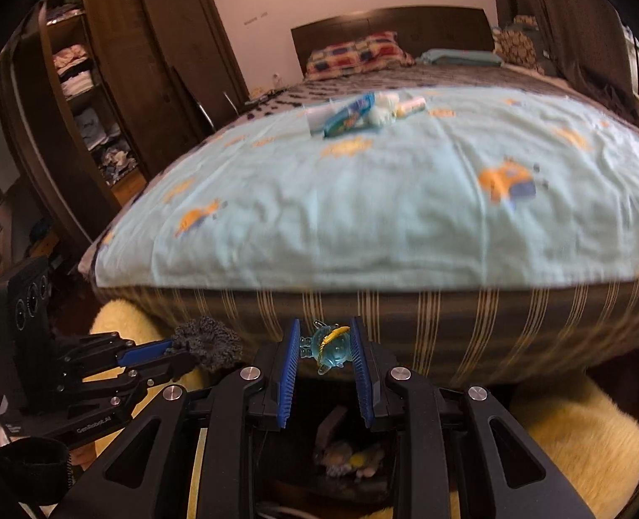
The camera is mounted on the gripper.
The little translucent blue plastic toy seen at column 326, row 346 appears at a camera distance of 12.4 cm.
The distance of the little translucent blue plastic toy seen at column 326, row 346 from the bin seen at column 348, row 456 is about 41.9 cm.
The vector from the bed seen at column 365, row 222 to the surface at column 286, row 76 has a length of 207.2 cm.
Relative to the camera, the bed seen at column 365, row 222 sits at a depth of 16.6 cm.
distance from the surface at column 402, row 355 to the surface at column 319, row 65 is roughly 169.4 cm
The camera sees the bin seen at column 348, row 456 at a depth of 38.0 cm.
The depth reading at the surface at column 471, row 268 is 13.6 cm.
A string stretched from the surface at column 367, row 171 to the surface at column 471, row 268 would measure 11.6 cm.
